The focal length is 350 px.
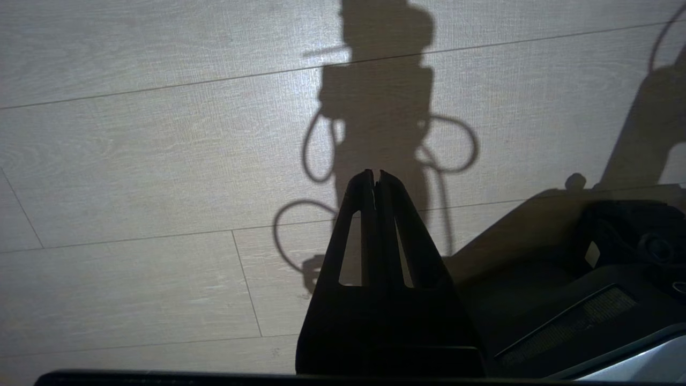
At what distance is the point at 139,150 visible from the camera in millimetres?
444

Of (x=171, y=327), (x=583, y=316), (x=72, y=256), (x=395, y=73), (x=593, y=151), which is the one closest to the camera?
(x=583, y=316)

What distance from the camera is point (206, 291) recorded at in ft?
1.727

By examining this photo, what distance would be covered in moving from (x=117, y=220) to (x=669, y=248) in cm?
62.5

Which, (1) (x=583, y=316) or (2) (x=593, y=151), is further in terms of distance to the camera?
(2) (x=593, y=151)

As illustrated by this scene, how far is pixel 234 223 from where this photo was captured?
1.571ft

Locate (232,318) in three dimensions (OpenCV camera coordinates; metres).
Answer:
(-0.174, 0.191, 0.544)

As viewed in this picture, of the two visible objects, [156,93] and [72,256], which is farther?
[72,256]

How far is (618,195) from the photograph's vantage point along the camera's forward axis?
0.453 meters

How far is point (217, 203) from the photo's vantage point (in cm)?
46.8

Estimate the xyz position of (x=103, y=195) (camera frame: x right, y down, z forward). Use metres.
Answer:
(-0.326, 0.000, 0.471)

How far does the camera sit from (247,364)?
58.2cm

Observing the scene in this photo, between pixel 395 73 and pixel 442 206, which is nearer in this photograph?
pixel 395 73

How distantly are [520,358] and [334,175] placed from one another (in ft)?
0.915

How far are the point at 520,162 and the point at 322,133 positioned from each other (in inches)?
9.90

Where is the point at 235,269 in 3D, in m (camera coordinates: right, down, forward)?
(-0.158, 0.107, 0.509)

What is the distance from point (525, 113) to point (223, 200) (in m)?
0.396

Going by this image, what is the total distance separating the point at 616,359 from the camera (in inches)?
9.63

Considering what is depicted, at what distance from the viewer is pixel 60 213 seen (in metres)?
0.484

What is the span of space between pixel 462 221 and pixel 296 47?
305 mm

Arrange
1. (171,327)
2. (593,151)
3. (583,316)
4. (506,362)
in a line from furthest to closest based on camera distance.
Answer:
(171,327)
(593,151)
(506,362)
(583,316)

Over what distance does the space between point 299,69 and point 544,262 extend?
1.374ft

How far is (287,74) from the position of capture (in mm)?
405
